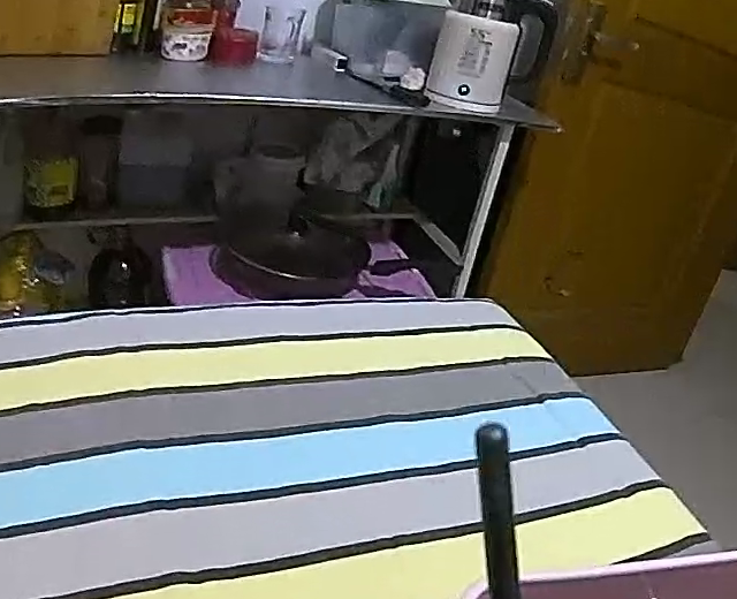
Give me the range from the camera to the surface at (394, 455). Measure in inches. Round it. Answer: 17
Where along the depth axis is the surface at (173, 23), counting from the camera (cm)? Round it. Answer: 130
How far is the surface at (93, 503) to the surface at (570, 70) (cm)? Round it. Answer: 128
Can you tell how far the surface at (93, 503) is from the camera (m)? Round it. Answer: 0.35
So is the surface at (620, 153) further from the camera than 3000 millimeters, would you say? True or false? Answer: False
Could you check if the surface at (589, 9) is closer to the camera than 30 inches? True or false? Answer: False
